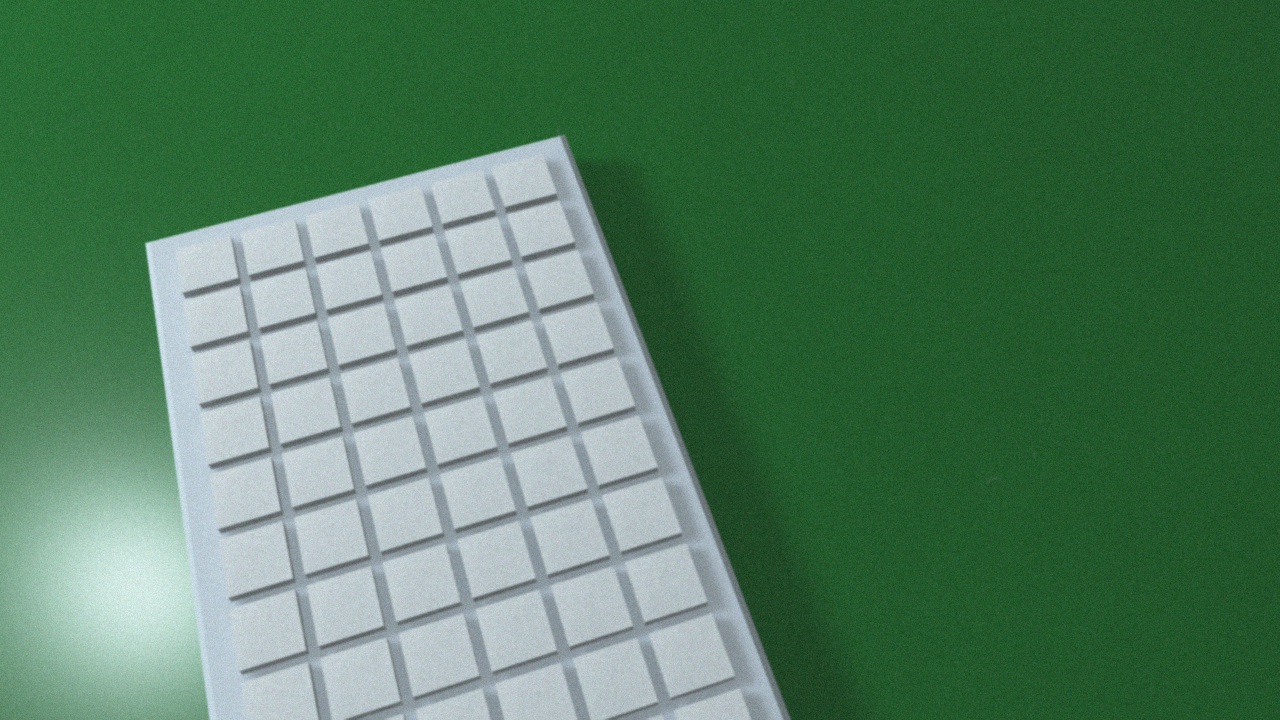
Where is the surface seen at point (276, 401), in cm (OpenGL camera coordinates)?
(-9.8, -1.1, -31.5)

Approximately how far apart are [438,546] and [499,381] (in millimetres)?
49

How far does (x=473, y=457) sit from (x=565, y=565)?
0.040 metres

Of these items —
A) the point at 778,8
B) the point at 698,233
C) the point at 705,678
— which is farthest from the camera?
the point at 778,8

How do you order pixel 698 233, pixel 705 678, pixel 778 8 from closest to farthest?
pixel 705 678 < pixel 698 233 < pixel 778 8

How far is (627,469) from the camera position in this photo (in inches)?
11.93

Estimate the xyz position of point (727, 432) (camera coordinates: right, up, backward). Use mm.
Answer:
(24, -20, -327)

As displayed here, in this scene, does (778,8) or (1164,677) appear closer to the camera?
(1164,677)

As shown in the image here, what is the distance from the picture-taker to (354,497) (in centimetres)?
30.4

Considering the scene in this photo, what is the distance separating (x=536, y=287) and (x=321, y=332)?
0.062m

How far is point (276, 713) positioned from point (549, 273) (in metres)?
0.137

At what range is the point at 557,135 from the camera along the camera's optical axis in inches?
15.10

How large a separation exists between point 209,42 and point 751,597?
26.9 cm

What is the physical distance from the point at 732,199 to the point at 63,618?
0.223 metres

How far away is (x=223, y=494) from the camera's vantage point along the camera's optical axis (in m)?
0.301

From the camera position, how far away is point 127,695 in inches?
11.52

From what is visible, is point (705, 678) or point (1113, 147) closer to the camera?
point (705, 678)

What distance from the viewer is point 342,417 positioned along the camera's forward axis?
12.43 inches

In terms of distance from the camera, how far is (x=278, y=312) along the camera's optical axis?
0.330 meters

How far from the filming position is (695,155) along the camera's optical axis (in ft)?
1.241

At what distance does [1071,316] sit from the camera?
344 millimetres

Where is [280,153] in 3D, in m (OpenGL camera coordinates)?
(-0.117, 0.067, -0.382)

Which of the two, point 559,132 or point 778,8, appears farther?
point 778,8
